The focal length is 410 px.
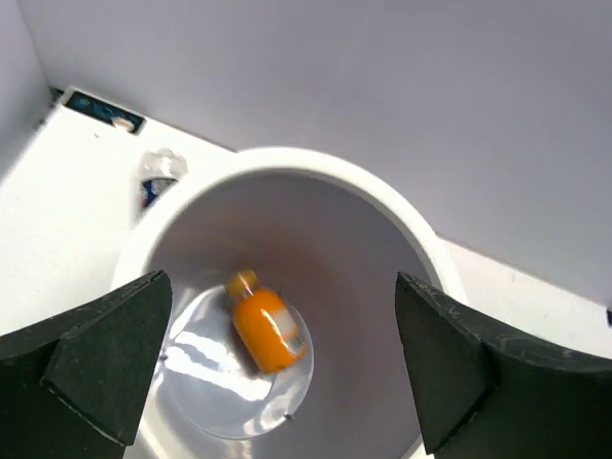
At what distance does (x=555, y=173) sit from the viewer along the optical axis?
51.4 centimetres

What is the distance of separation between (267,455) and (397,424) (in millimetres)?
165

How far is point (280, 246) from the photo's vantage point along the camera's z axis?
1.331ft

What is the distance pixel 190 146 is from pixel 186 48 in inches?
6.20

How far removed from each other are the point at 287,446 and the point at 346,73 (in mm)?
413

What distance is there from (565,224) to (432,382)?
0.595m

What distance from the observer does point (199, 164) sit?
0.599 metres

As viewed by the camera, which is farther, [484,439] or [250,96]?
[250,96]

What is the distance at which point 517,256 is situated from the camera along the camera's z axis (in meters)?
0.685

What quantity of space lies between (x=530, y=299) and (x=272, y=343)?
1.646ft

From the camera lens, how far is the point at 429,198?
0.612m

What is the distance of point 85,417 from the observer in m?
0.089

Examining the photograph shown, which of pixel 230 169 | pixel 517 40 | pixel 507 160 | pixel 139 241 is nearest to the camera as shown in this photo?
pixel 139 241

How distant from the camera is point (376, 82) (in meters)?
0.464

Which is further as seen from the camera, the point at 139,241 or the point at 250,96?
the point at 250,96

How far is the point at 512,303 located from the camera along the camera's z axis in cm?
68.5

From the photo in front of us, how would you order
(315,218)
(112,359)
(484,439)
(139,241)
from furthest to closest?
(315,218) > (139,241) > (112,359) > (484,439)

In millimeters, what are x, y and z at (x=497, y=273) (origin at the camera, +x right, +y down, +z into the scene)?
(330, 75, 700)

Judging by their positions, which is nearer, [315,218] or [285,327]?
[315,218]

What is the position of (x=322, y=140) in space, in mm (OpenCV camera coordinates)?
(22, -123, 560)

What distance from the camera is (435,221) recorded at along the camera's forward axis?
657 millimetres

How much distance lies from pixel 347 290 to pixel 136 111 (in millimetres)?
421

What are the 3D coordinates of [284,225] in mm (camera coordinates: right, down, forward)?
(-20, -3, 370)
